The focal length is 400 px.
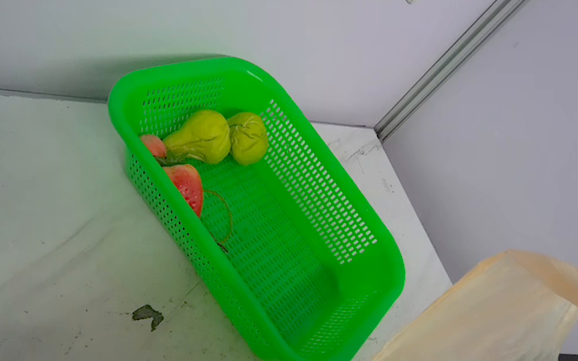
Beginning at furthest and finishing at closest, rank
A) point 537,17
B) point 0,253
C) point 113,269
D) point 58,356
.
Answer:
point 537,17, point 113,269, point 0,253, point 58,356

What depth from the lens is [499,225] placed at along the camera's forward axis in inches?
29.99

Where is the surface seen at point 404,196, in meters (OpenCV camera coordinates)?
(0.237, 0.036, 0.833)

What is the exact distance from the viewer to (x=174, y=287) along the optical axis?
450 millimetres

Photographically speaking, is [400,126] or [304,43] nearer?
[304,43]

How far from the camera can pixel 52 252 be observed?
1.323 ft

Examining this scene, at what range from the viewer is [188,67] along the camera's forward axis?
0.518 metres

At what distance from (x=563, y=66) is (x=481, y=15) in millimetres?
165

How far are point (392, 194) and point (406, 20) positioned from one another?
29.1 cm

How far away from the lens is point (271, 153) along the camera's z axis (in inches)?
24.38

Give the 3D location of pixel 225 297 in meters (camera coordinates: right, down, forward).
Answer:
(-0.070, 0.123, 0.432)

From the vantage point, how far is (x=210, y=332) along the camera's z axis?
17.43 inches

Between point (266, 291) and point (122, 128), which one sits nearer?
point (122, 128)

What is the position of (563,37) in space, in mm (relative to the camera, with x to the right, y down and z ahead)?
(453, -213, 698)

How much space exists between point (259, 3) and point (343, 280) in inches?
14.44

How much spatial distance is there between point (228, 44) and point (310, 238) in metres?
0.277

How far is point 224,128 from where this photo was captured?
53.8 centimetres

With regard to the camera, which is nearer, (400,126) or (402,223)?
(402,223)

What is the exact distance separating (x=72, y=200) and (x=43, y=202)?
0.090 feet

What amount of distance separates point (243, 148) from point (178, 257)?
172 millimetres

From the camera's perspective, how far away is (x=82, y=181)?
46.5 cm

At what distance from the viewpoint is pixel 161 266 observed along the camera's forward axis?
1.502 feet

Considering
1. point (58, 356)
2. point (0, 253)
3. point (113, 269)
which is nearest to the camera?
point (58, 356)
